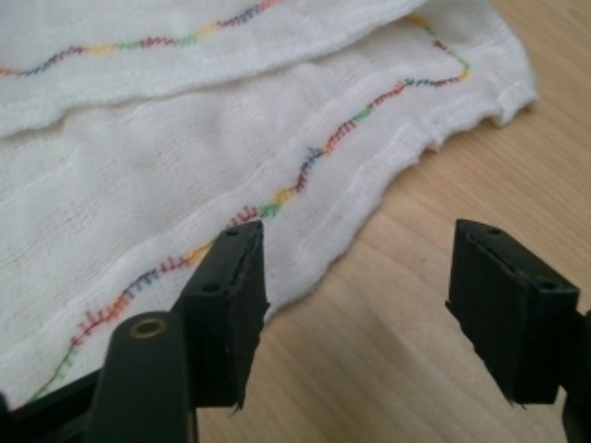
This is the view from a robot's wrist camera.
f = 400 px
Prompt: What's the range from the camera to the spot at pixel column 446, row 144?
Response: That's 16.1 centimetres.

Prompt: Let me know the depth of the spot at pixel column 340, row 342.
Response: 12.3 centimetres or so.

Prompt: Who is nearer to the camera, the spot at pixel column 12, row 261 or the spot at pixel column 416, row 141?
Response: That's the spot at pixel column 12, row 261.

